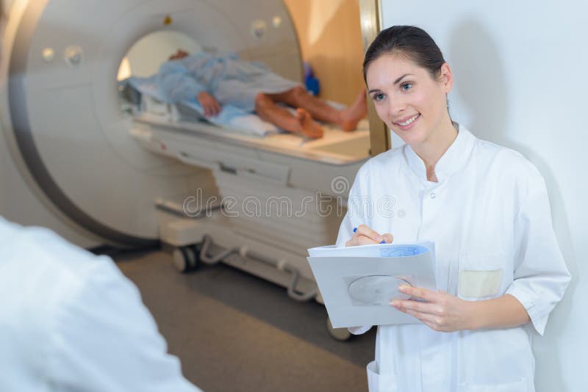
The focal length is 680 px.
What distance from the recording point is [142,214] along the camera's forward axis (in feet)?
12.4

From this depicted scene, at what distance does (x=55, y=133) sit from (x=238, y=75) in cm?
99

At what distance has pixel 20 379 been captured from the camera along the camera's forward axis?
0.63 metres

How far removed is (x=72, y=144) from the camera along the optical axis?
3.56 meters

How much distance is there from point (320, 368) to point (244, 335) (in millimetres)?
452

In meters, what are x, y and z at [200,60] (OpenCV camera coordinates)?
(-0.49, -0.71, 3.59)

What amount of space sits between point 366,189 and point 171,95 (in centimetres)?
218

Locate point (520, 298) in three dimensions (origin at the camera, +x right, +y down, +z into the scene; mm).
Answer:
(419, 190, 1262)

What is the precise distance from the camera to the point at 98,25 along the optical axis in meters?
3.51

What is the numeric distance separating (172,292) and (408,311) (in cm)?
222

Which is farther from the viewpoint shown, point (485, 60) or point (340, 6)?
point (340, 6)

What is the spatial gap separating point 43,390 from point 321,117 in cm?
266

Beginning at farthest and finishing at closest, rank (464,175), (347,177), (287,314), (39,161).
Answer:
(39,161), (287,314), (347,177), (464,175)

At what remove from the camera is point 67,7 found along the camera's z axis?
11.1ft

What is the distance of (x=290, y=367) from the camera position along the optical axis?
2.48 metres

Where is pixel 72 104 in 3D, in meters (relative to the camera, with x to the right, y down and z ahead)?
(-1.15, -0.48, 3.54)

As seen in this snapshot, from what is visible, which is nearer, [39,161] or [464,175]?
[464,175]

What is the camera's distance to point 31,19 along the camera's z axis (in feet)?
10.8

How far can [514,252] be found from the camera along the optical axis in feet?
4.28

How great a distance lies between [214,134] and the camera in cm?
313

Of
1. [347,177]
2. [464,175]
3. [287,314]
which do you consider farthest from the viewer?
[287,314]

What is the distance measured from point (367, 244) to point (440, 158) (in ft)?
0.87

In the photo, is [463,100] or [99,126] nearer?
[463,100]
